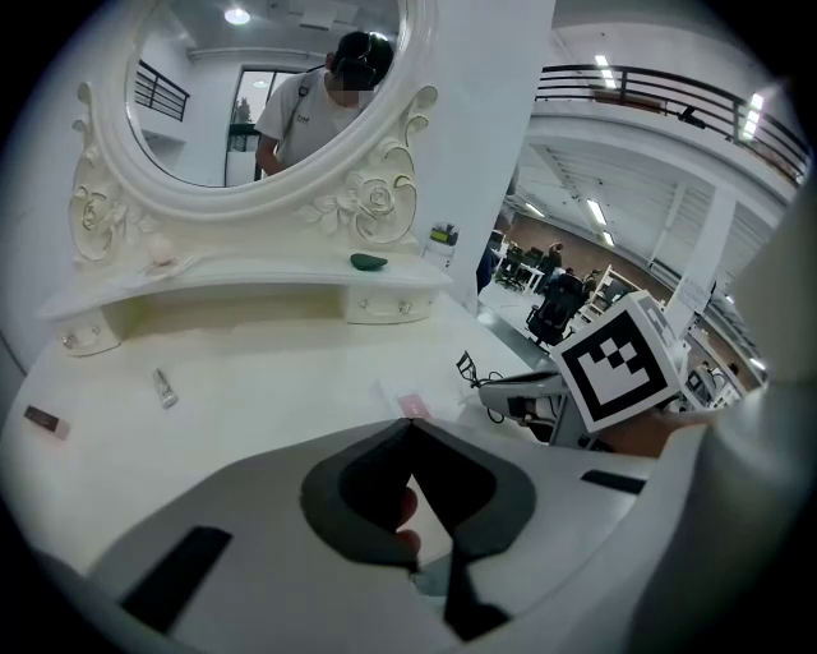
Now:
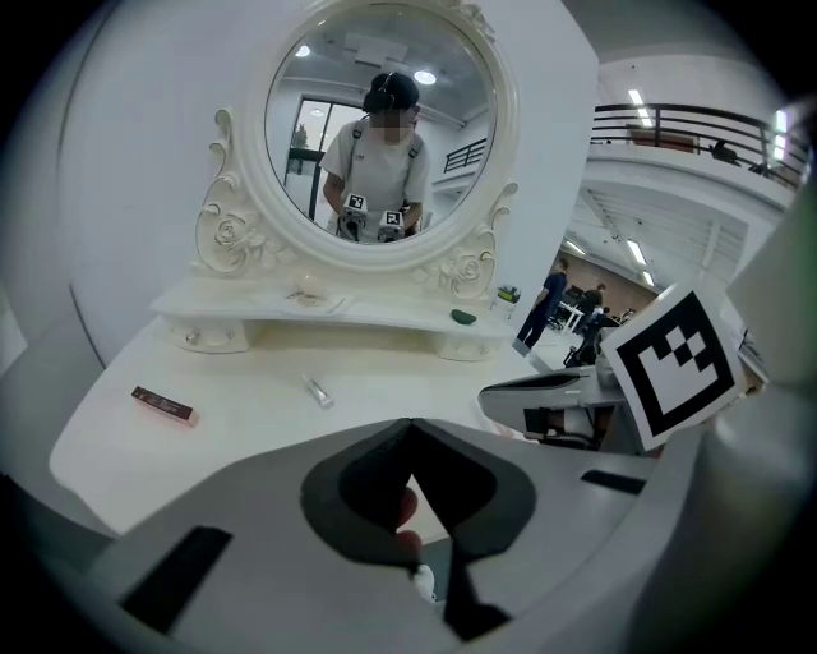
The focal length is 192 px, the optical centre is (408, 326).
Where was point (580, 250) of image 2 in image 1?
[539, 213]
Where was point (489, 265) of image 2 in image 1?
[410, 194]
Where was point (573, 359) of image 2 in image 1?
[536, 317]
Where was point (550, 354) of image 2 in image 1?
[513, 314]
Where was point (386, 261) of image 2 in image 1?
[257, 200]
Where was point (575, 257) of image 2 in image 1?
[534, 219]
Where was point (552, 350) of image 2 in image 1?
[514, 310]
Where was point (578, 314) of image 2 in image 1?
[539, 275]
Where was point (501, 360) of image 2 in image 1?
[439, 320]
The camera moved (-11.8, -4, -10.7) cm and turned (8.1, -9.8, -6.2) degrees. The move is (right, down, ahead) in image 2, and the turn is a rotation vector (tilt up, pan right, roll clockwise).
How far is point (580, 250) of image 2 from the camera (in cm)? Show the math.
In image 1: (539, 213)
Lens distortion: too large to triangulate
Depth by eye ≈ 365.3 cm
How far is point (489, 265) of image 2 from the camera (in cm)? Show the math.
In image 1: (410, 194)
Lens distortion: too large to triangulate
Depth by eye ≈ 44.2 cm
